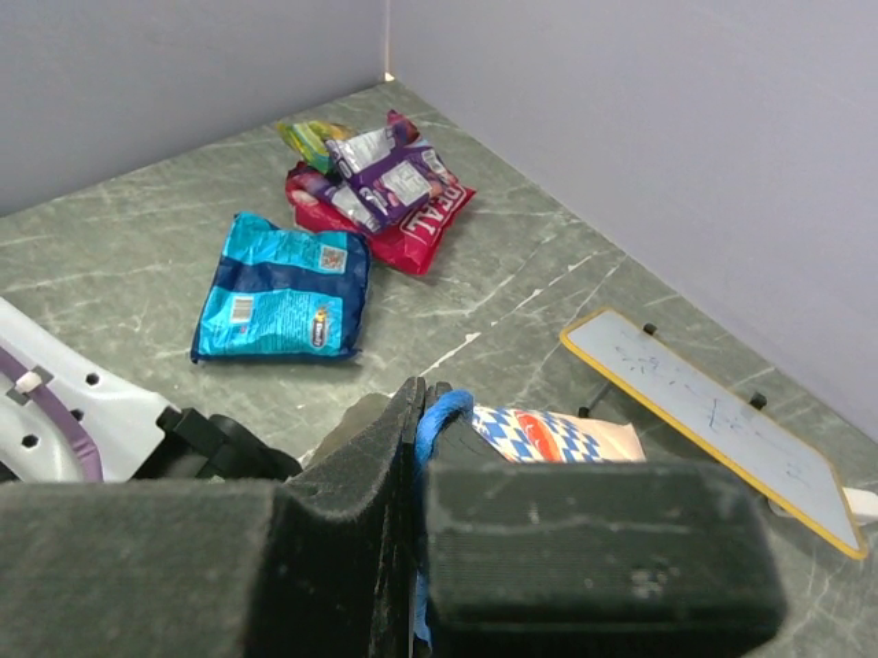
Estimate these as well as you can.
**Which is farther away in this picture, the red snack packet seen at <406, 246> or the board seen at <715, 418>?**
the red snack packet

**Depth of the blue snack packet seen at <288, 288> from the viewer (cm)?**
approximately 59.6 centimetres

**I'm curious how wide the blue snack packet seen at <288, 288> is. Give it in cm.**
approximately 16.4 centimetres

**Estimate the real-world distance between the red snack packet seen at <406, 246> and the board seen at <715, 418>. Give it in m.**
approximately 0.395 metres

